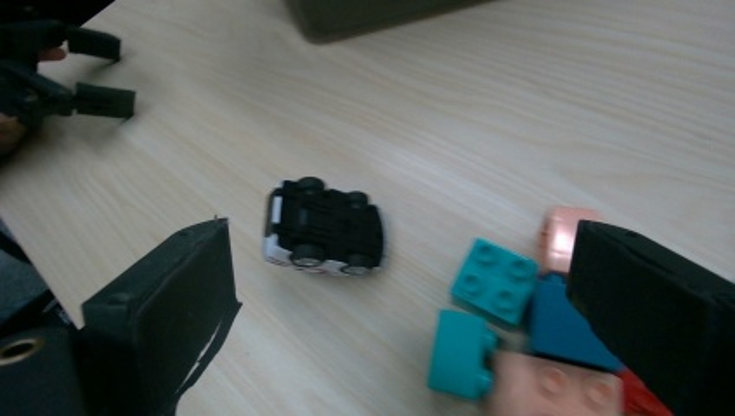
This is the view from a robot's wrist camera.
<question>With the teal block at (465,342) as the goal, is the required motion of the small black toy car at (323,222) to the left or to the right in the image?</question>
<answer>right</answer>
<question>Is the small black toy car at (323,222) under 19 millimetres wide? Answer yes or no.</question>
<answer>No</answer>
<question>Vertically in the image, from the teal block at (465,342) to the small black toy car at (323,222): up or down?</question>
<answer>up</answer>
